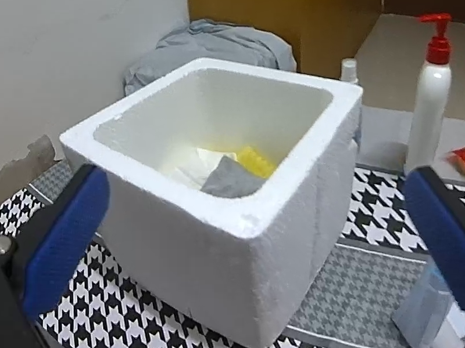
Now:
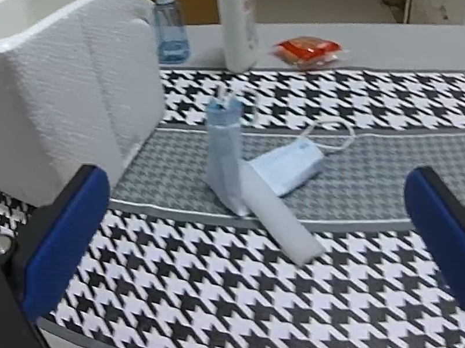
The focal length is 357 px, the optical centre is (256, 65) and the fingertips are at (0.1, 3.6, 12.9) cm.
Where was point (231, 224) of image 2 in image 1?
out of view
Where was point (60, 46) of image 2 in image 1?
[298, 209]
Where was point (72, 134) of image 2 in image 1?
[282, 286]
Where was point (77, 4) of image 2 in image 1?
[313, 149]
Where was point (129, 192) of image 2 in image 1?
[309, 320]
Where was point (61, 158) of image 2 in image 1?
[268, 313]
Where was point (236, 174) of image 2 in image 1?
[438, 328]
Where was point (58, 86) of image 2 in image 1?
[287, 248]
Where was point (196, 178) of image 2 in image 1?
[381, 311]
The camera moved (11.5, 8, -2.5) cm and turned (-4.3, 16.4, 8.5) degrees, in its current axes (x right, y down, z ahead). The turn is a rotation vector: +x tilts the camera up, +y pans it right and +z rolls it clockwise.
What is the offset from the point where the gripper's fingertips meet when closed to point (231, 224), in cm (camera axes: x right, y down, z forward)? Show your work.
In image 1: out of view, so can't triangulate
Depth ≈ 25.5 cm
Right of the camera ≈ -1.9 cm
Down from the camera ≈ 12.3 cm
From the fingertips = (right, down, depth) − fingertips = (-1.9, 12.3, 25.5) − (0.1, 3.6, 12.9) = (-2.0, 8.7, 12.6) cm
Between the fingers? no
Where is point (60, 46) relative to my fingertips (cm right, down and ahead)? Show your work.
In image 1: (298, 209)
Lens distortion: too large to triangulate
Depth ≈ 22.1 cm
Right of the camera ≈ -13.6 cm
Down from the camera ≈ -1.3 cm
From the fingertips = (right, down, depth) − fingertips = (-13.6, -1.3, 22.1) − (0.1, 3.6, 12.9) = (-13.7, -4.9, 9.2) cm
Between the fingers? no
